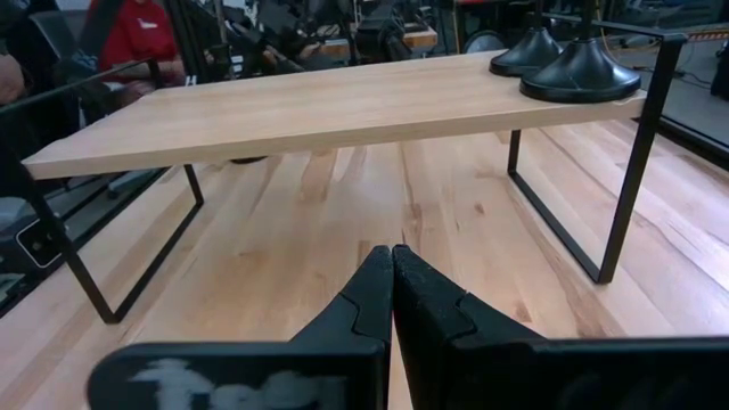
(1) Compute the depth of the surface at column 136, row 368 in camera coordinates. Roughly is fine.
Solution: approximately 0.03 m
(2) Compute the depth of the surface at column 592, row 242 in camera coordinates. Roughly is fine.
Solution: approximately 0.33 m
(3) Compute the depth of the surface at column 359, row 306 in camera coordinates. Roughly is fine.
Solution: approximately 0.07 m
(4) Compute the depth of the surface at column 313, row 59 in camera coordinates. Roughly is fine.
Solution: approximately 0.55 m
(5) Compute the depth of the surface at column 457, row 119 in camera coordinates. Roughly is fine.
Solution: approximately 0.22 m
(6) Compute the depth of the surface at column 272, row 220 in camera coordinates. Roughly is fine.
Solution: approximately 0.43 m
